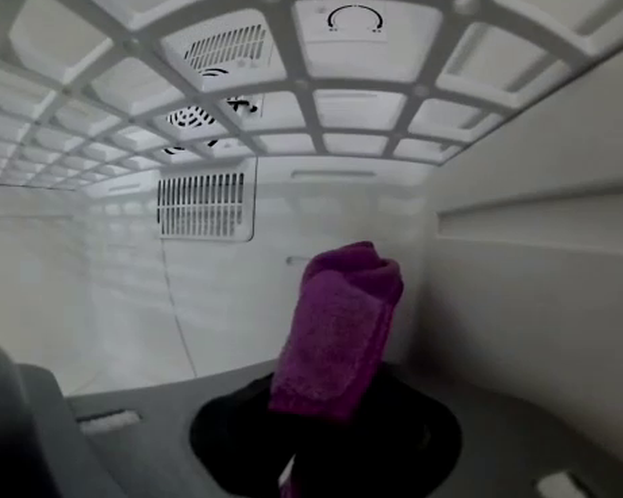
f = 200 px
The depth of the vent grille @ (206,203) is 15 centimeters.
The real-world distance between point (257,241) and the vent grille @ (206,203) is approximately 5 centimeters.
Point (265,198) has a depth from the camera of 14 centimeters.
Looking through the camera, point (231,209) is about 14 centimeters away.
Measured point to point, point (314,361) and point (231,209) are 12 centimeters apart.
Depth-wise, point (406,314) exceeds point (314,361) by 6 centimeters.
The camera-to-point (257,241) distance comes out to 14 centimeters.
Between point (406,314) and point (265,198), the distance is 12 centimeters.
